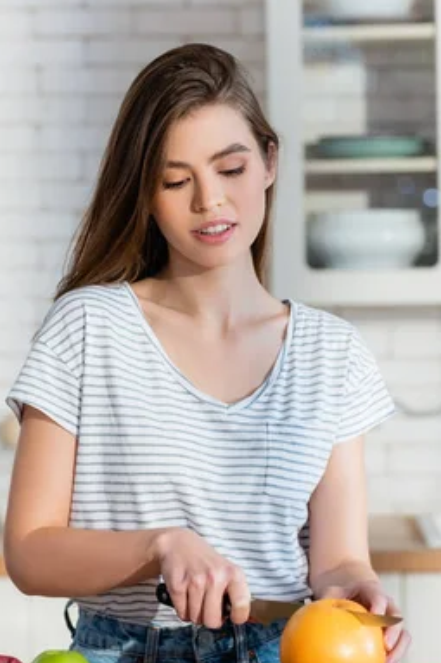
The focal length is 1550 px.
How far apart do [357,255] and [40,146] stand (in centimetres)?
90

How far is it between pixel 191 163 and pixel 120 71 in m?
1.97

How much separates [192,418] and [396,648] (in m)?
0.44

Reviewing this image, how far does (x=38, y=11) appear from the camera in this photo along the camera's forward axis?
3939mm

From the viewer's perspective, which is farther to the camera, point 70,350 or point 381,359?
point 381,359

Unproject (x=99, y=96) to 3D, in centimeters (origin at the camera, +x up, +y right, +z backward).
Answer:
(60, -31, -395)

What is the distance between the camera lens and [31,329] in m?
3.97

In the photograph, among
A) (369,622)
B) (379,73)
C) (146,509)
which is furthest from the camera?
(379,73)

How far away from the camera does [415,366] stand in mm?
3972

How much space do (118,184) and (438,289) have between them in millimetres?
1632

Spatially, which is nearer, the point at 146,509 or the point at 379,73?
the point at 146,509

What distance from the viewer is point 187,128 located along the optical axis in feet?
6.71

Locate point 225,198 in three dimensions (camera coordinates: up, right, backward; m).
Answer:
(0.18, 0.01, -2.04)

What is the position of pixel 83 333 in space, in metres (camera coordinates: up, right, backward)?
(0.00, -0.18, -2.07)

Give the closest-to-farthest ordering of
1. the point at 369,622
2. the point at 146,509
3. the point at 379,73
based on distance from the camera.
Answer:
the point at 369,622
the point at 146,509
the point at 379,73

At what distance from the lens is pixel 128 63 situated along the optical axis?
395 cm

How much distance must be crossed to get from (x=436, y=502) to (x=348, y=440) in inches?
76.5

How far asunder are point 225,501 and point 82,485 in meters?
0.19

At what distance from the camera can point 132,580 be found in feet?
6.07

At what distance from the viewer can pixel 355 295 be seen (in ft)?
11.8

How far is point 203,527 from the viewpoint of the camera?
6.63ft

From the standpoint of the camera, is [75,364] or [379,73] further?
[379,73]

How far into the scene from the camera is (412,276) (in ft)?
11.8
